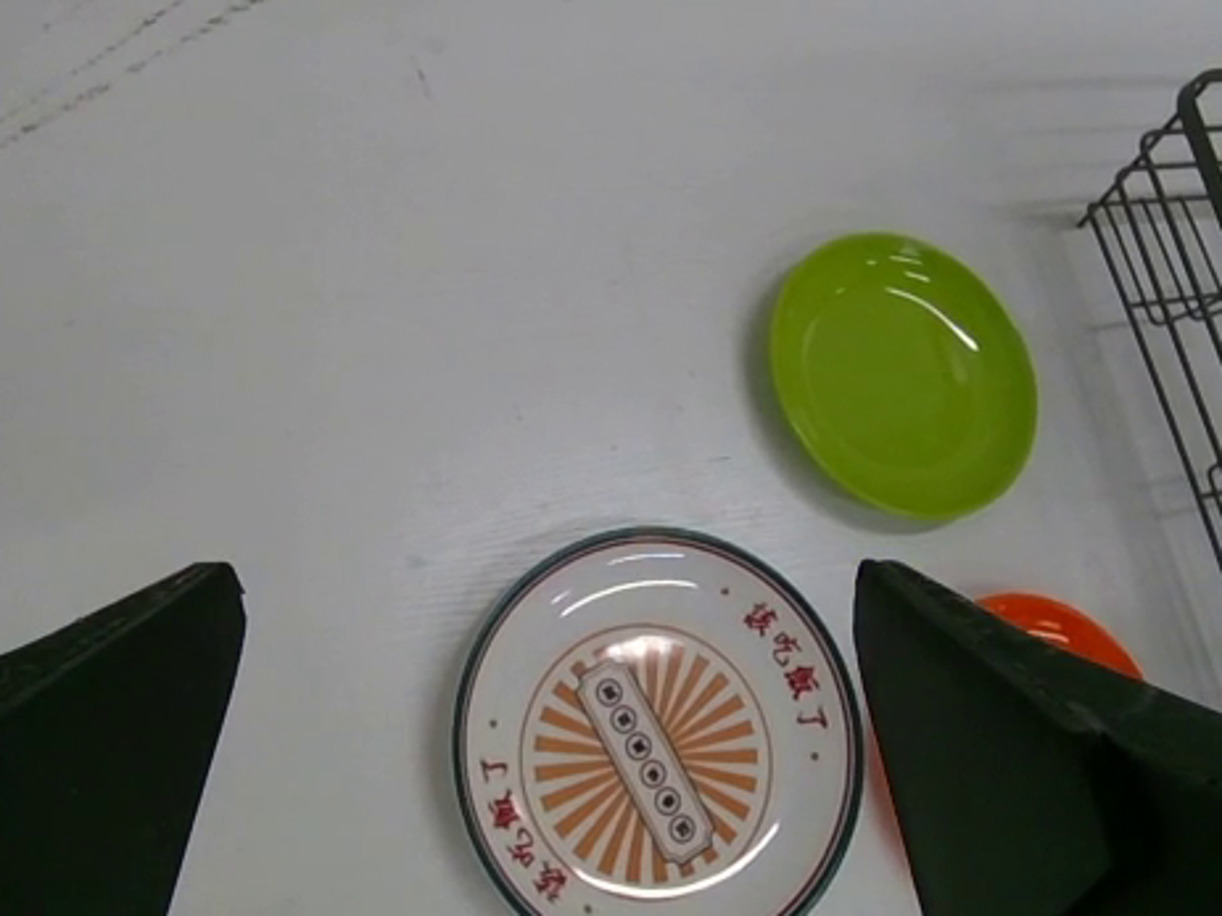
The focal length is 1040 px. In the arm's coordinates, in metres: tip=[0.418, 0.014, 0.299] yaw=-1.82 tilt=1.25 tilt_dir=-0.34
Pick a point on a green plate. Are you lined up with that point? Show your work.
Green plate: at (903, 378)
Going straight down, the gripper lands at: (374, 747)
Offset right in the image ≈ 0.252 m
Offset up in the image ≈ 0.185 m
Image right, in the arm's axes = (cos(yaw), sin(yaw)) = (cos(-1.82), sin(-1.82)) = (-0.247, -0.969)
Image up, in the arm's axes = (-sin(yaw), cos(yaw)) = (0.969, -0.247)
Move = offset right · image right + offset up · image up = 0.252 · (-0.247, -0.969) + 0.185 · (0.969, -0.247) = (0.117, -0.290) m
New position = tip + move = (0.418, 0.014) + (0.117, -0.290) = (0.535, -0.276) m
Length of the move = √(0.117² + (-0.290)²) = 0.313 m
Lined up (within 0.02 m)? 0.313 ≥ 0.02, so no
